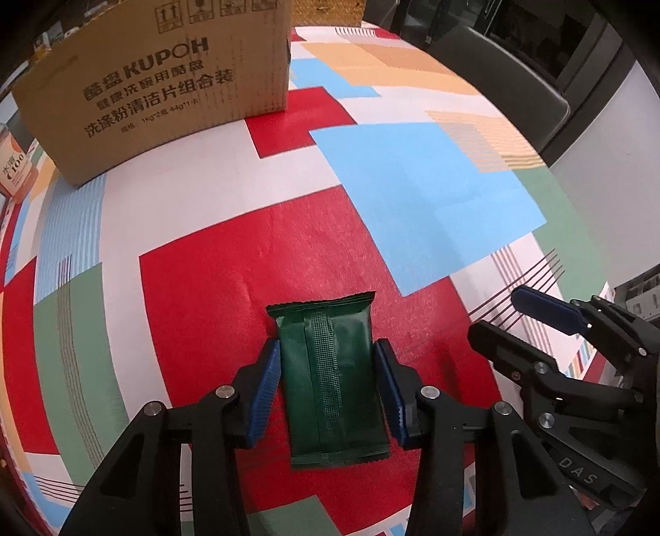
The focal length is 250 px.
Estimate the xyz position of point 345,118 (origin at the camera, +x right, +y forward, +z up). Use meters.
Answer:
(0.017, 0.203, 0.152)

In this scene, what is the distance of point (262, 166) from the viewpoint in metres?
0.17

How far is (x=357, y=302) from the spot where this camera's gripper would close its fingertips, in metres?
0.03

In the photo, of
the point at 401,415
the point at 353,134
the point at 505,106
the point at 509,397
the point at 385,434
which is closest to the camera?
the point at 401,415

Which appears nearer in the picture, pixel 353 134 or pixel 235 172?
pixel 235 172

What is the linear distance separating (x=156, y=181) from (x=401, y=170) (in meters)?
0.20

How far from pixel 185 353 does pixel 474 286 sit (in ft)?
0.62

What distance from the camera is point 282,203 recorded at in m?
0.16

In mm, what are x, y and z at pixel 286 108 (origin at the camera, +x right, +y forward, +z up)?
(-38, 196, 161)

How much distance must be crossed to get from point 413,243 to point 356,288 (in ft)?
0.17

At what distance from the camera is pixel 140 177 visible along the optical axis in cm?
15.8

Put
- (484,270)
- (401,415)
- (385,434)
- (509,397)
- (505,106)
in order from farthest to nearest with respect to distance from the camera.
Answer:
(505,106), (484,270), (509,397), (385,434), (401,415)

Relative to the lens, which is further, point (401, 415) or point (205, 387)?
point (205, 387)

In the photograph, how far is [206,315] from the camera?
0.13 metres

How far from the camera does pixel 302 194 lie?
165mm

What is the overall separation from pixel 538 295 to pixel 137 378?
9.93 inches

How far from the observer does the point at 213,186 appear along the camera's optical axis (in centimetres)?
16.1

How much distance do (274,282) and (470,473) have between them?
0.597 feet

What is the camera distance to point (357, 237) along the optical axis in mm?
159

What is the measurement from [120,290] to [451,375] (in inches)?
8.66

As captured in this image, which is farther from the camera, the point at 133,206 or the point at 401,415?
the point at 133,206

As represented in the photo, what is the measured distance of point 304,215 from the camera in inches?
6.30

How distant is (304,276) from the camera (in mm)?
146

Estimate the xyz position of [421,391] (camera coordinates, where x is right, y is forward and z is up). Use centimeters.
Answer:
(3.3, 7.7, -3.9)

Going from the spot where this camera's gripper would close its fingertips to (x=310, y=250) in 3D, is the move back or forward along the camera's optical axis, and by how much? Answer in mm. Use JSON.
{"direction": "forward", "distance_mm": 22}

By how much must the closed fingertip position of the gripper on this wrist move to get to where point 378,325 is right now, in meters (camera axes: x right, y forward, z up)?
(0.030, 0.011, 0.009)

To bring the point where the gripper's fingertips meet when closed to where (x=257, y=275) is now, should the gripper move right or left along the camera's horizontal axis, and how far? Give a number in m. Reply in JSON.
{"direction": "left", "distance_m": 0.040}
